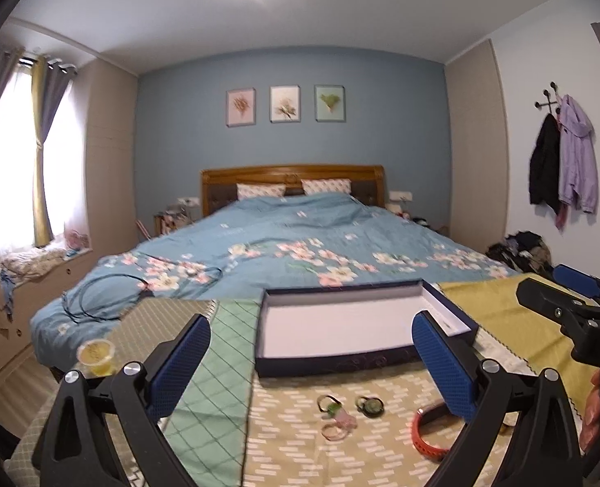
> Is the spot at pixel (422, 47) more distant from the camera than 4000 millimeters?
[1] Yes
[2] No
2
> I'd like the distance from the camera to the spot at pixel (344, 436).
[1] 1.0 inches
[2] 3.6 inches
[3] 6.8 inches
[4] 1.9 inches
3
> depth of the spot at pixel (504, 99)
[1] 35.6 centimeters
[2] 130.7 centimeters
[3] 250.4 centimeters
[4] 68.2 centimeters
2
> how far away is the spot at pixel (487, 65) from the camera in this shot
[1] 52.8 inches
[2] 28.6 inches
1
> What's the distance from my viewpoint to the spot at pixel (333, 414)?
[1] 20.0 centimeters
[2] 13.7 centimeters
1
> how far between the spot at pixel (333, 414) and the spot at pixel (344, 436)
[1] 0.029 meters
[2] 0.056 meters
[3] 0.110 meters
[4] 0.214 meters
1
